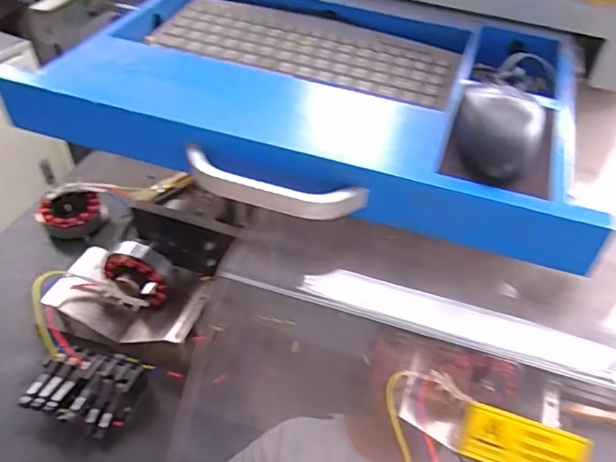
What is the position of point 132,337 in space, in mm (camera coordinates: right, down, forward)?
(-215, 134, 680)

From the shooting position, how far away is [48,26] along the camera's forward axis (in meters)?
0.674

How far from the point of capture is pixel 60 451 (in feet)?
1.967

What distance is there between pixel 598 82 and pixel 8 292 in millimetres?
792

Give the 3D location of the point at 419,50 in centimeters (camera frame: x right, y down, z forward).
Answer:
(11.4, -18.1, 54.4)

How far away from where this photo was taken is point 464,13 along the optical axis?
571mm

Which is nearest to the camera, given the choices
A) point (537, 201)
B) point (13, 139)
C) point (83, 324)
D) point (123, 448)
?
point (537, 201)

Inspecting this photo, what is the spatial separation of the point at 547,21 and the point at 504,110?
0.751ft

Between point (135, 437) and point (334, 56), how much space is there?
0.481 metres

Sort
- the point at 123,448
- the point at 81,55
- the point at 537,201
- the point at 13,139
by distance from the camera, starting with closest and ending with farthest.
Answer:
the point at 537,201 < the point at 81,55 < the point at 123,448 < the point at 13,139

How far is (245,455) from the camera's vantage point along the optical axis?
0.753 m

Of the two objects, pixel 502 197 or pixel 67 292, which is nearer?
pixel 502 197

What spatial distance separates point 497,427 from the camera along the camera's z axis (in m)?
0.328

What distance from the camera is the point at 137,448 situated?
636mm

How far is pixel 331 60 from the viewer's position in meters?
0.525

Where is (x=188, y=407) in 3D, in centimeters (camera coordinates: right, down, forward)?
(-14.7, 22.1, 67.2)

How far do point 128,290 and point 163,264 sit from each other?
5.1 cm

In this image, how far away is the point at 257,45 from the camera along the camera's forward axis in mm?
543

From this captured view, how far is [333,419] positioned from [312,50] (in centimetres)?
52.4

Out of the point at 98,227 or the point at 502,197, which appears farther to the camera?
the point at 98,227

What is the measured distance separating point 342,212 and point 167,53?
0.773 feet

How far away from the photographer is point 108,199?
84.8 cm

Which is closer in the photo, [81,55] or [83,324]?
[81,55]
